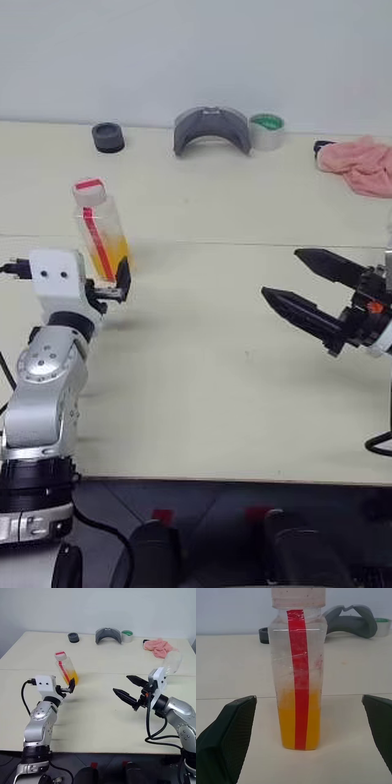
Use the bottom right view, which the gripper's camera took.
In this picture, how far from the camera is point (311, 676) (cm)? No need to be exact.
Approx. 13 cm.

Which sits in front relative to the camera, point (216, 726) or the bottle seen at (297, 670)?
Point (216, 726).

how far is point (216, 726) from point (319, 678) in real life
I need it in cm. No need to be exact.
Approx. 9 cm.

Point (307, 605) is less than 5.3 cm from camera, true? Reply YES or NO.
NO.

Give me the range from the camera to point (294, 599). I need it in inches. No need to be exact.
Approx. 4 in.

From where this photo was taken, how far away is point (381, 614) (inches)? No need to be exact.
Approx. 22 in.

